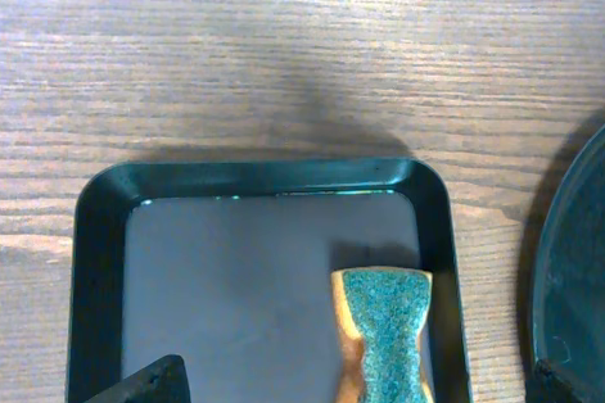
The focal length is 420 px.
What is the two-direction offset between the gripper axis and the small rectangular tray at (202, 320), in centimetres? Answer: 8.7cm left, 7.5cm down
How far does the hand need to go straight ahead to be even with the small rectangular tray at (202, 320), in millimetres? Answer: approx. 117mm
